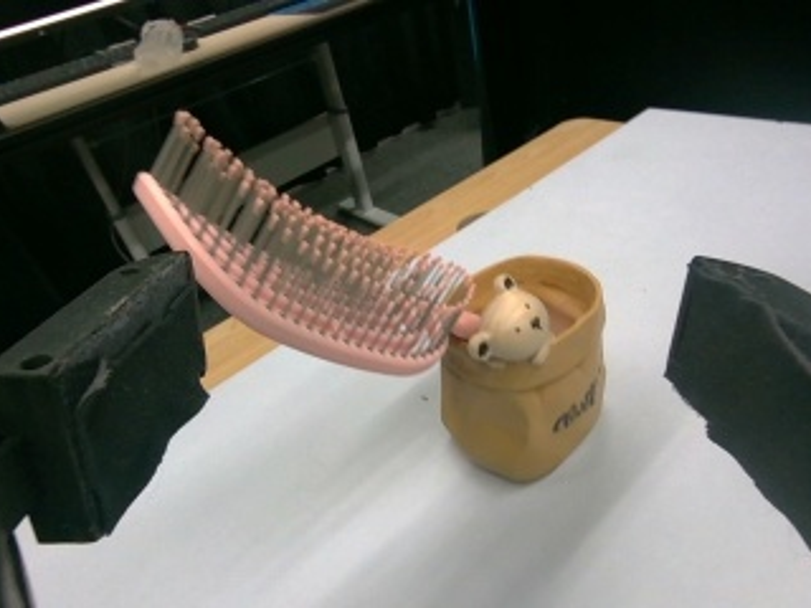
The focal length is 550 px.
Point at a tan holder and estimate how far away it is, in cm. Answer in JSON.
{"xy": [520, 386], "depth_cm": 22.7}
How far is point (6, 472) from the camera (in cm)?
6.4
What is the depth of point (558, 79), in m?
1.412
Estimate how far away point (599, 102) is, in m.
1.390
